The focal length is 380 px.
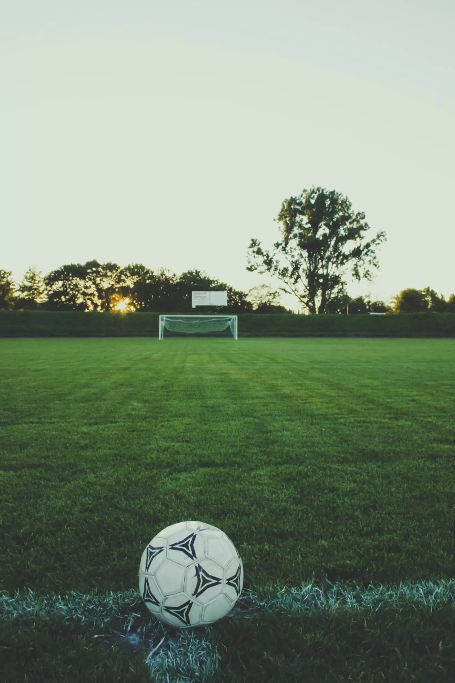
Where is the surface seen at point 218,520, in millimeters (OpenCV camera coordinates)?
(-53, 1103, 2348)

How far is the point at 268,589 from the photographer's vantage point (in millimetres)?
1678

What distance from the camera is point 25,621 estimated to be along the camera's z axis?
151 centimetres

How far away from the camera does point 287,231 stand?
1836 inches

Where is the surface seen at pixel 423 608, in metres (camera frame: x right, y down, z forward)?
(0.80, 1.09, 1.56)

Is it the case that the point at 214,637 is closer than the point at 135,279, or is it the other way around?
the point at 214,637

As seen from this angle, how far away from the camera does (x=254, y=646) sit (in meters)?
1.35

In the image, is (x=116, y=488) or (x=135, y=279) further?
(x=135, y=279)

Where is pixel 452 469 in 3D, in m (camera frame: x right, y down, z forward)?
(1.91, 1.09, 3.22)

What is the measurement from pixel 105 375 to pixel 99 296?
59.3m

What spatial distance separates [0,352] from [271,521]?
1725cm

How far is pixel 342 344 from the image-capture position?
24750 millimetres

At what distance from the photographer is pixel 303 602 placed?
5.33 ft

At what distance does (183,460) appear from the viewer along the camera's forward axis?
11.4 feet

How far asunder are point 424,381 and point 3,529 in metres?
8.46

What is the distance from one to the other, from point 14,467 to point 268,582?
2.56 meters

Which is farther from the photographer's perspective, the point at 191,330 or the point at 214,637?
the point at 191,330

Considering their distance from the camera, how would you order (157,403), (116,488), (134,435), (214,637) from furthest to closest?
1. (157,403)
2. (134,435)
3. (116,488)
4. (214,637)

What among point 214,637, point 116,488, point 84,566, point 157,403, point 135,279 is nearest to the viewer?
point 214,637

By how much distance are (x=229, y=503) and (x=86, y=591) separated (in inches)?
43.3

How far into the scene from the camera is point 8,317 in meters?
34.5

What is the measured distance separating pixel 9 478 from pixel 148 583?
2.11 m

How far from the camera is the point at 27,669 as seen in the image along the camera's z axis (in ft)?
4.16
